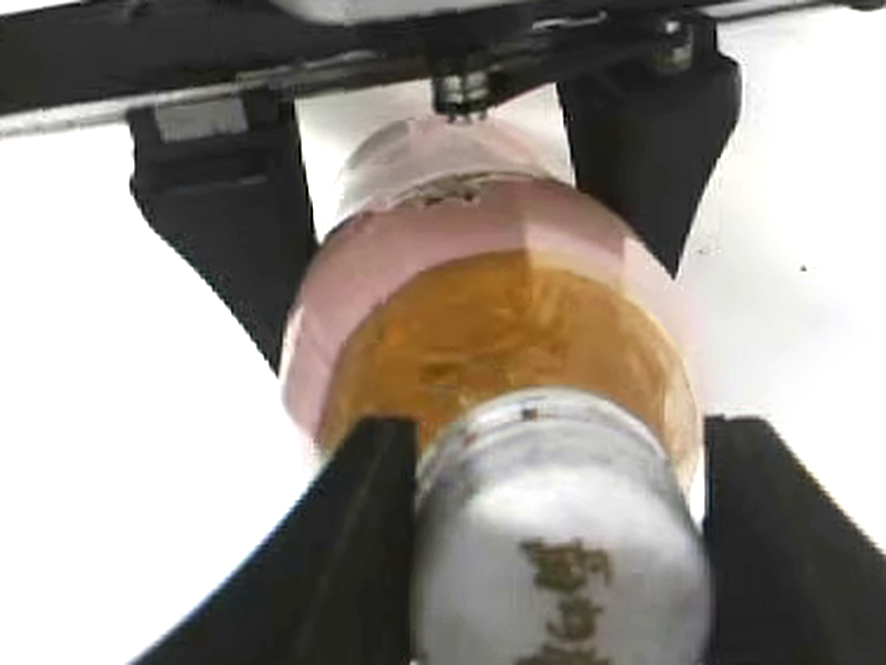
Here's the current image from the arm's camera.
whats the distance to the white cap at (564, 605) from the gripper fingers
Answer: 20 millimetres
